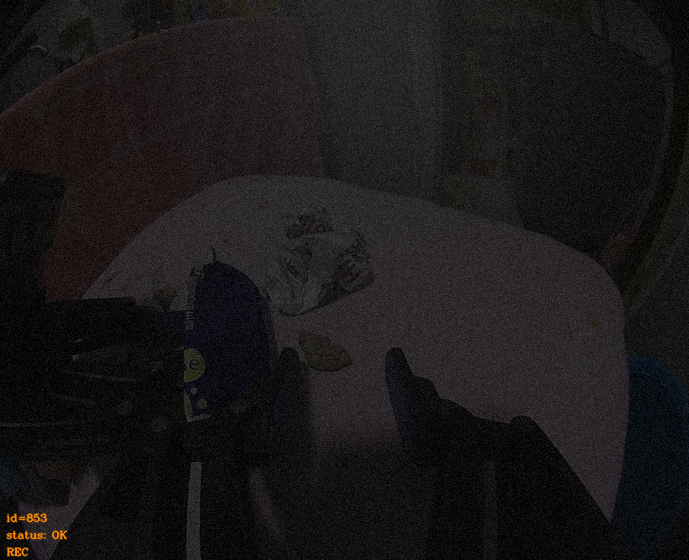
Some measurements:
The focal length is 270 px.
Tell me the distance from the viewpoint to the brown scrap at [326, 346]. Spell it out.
Five inches
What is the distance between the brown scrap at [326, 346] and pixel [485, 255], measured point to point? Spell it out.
Five inches
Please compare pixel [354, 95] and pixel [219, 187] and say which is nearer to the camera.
Pixel [219, 187]
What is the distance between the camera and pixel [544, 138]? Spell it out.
Twenty-five inches
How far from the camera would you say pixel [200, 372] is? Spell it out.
Four inches
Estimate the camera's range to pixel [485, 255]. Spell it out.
Seven inches
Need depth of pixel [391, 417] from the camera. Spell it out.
Four inches
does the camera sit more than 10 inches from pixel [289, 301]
No
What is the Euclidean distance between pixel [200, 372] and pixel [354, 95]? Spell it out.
Twenty-four inches
